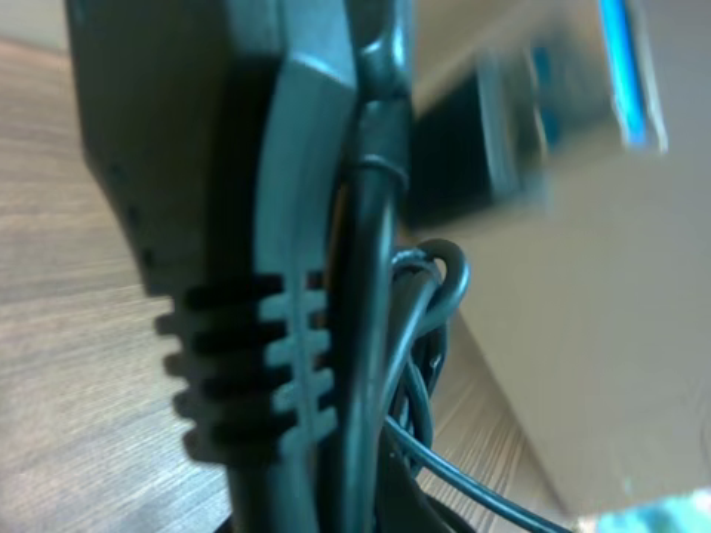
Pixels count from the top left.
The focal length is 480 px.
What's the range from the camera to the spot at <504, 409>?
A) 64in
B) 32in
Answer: B
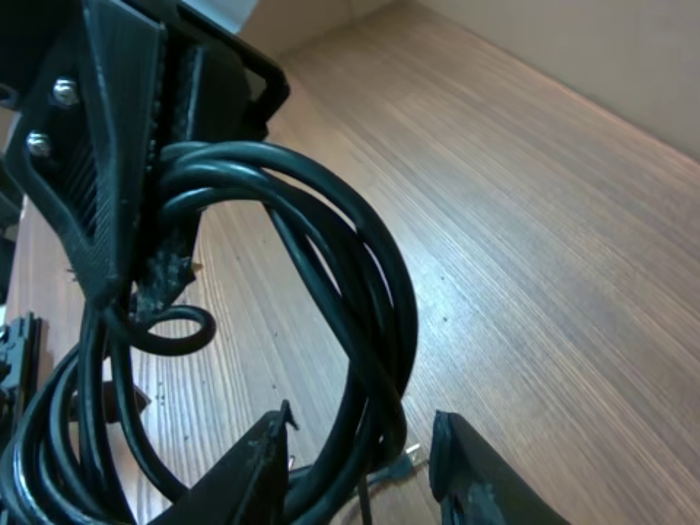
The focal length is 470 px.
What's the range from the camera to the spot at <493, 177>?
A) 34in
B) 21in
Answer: B
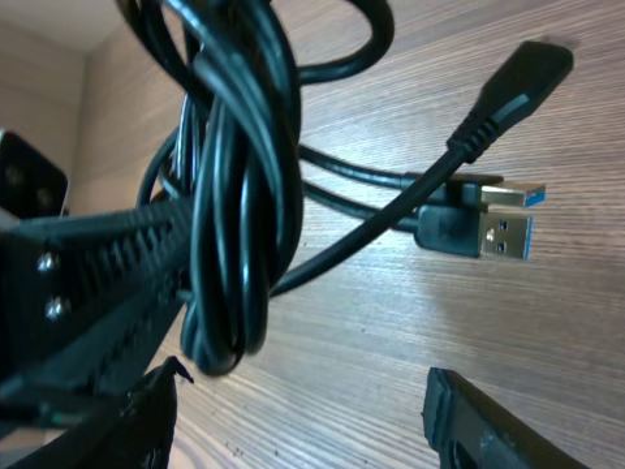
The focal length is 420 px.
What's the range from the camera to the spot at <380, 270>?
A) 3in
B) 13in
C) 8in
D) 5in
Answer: B
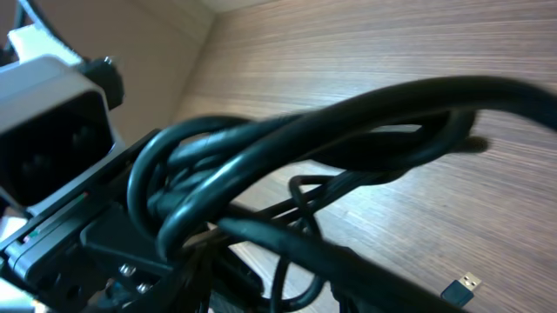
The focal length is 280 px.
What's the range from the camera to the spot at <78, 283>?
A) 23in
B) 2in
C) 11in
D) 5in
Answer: D
